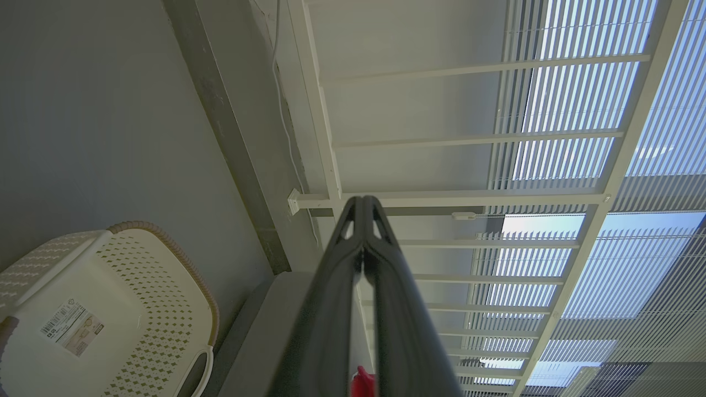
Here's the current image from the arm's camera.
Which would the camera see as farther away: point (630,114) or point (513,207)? Point (513,207)
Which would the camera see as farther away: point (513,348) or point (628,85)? Point (513,348)
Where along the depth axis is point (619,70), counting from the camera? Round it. ~0.76 m
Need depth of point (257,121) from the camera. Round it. ~0.76 m
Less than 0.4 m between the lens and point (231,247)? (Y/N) N
